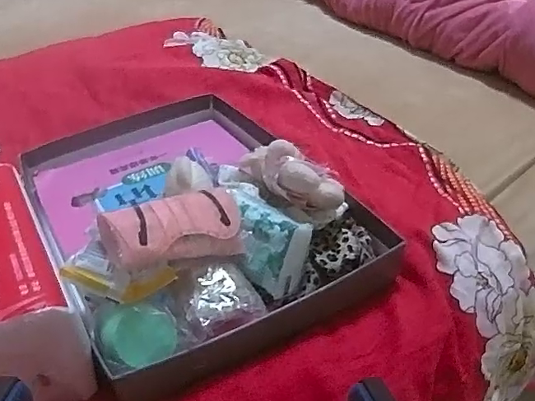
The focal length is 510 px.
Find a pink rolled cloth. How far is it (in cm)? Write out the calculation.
Location: (173, 221)
Edge pixels: (164, 198), (176, 262)
Size in pixels = sqrt((176 - 164)**2 + (262 - 198)**2) = 65 px
True size ~ 4.1 cm
Distance = focal length * true size / size in pixels = 510 * 4.1 / 65 = 32.2 cm
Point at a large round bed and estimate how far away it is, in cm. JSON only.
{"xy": [74, 16], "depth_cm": 98.3}
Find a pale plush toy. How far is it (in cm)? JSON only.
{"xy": [288, 176], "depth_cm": 34.0}
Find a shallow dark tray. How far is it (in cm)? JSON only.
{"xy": [374, 271], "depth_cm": 33.7}
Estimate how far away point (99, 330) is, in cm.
29.8
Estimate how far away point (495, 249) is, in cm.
37.0
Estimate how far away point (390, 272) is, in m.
0.348
